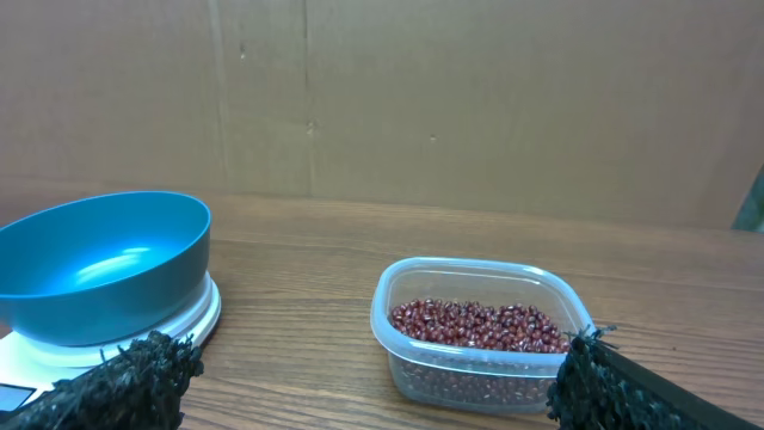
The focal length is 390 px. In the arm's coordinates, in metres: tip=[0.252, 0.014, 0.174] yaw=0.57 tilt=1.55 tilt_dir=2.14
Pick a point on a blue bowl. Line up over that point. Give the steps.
Blue bowl: at (104, 257)
Spot straight below the gripper: below the image
Error right in the image ~ -0.265 m
Error up in the image ~ 0.247 m
Image right, in the arm's axes = (cos(yaw), sin(yaw)) = (cos(0.57), sin(0.57)) = (0.842, 0.540)
Image up, in the arm's axes = (-sin(yaw), cos(yaw)) = (-0.540, 0.842)
Move = error right * image right + error up * image up = -0.265 * (0.842, 0.540) + 0.247 * (-0.540, 0.842) = (-0.357, 0.065) m
Goal = tip + move = (0.252, 0.014) + (-0.357, 0.065) = (-0.105, 0.079) m
Length of the move = sqrt((-0.357)**2 + 0.065**2) = 0.363 m
Lined up before the move (within 0.02 m)? 0.363 >= 0.02, so no
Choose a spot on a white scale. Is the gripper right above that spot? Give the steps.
White scale: at (38, 363)
Spot straight below the gripper: below the image
Error right in the image ~ -0.247 m
Error up in the image ~ 0.136 m
Image right, in the arm's axes = (cos(yaw), sin(yaw)) = (cos(0.57), sin(0.57)) = (0.842, 0.540)
Image up, in the arm's axes = (-sin(yaw), cos(yaw)) = (-0.540, 0.842)
Move = error right * image right + error up * image up = -0.247 * (0.842, 0.540) + 0.136 * (-0.540, 0.842) = (-0.281, -0.019) m
Goal = tip + move = (0.252, 0.014) + (-0.281, -0.019) = (-0.029, -0.005) m
Length of the move = sqrt((-0.281)**2 + (-0.019)**2) = 0.282 m
Lined up (within 0.02 m)? 0.282 >= 0.02, so no
